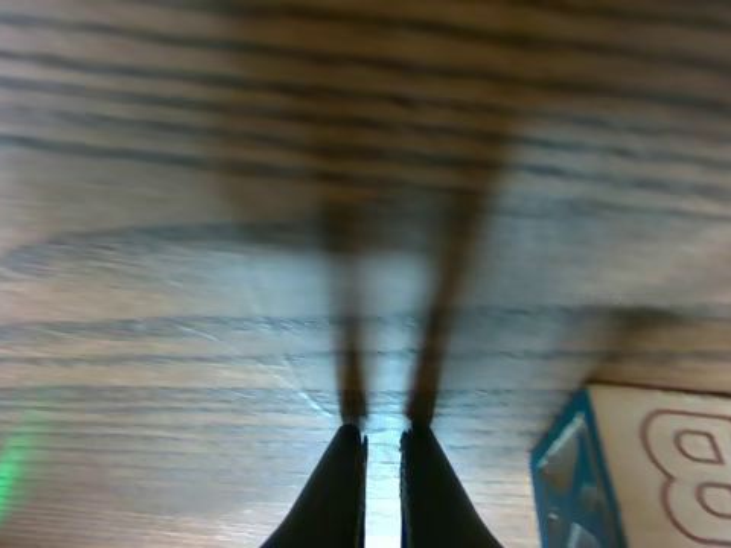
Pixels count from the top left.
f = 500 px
Depth to point (635, 311), please. Use centimeters. Roughly is fine. Just the number.
Answer:
7
Depth to point (121, 271), please. Use centimeters. Roughly is fine. Just the number.
Answer:
7
Depth to point (460, 300), please. Use centimeters. Roughly is fine. Just the number.
Answer:
7
Depth to point (57, 376), please. Use centimeters. Roughly is fine. Just the number.
Answer:
9
